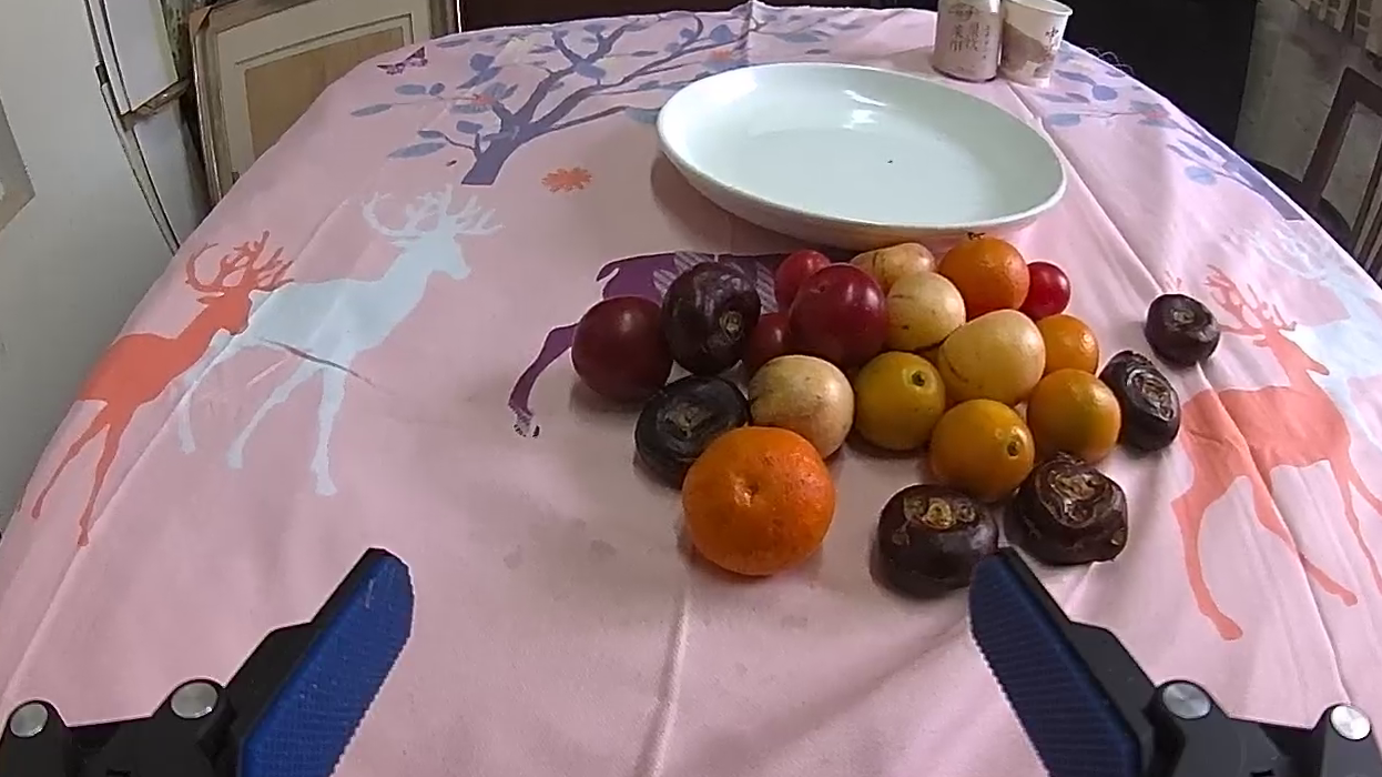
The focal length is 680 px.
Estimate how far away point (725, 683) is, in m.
0.19
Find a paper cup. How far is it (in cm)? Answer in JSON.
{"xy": [1034, 23], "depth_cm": 52.5}
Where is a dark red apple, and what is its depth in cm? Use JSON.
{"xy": [837, 310], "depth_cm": 24.7}
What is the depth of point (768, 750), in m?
0.17
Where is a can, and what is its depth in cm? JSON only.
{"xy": [966, 39], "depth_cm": 54.9}
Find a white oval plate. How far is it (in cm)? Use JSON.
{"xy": [831, 154], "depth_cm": 42.6}
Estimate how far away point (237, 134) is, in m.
1.20
